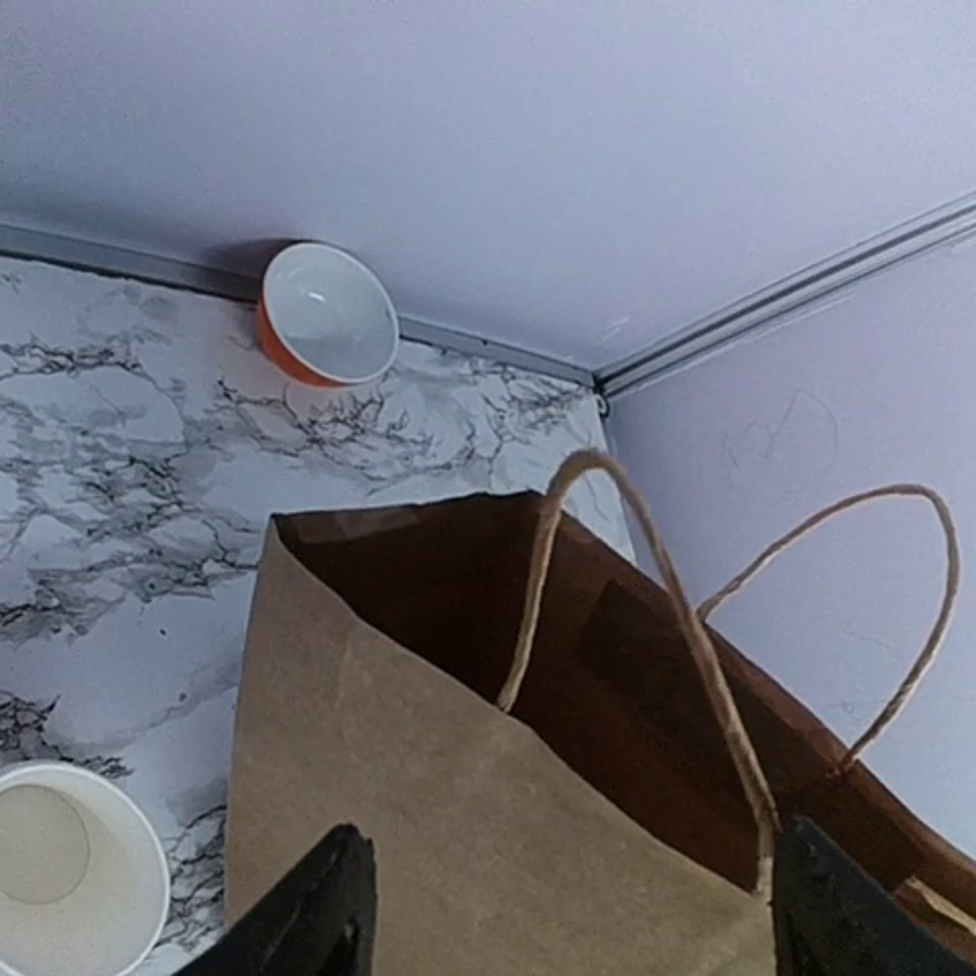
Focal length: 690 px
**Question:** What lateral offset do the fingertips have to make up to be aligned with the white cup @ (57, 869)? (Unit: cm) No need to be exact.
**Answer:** left 25 cm

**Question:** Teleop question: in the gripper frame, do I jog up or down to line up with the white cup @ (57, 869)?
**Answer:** down

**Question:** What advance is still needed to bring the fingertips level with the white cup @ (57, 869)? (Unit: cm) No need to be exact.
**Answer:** 8 cm

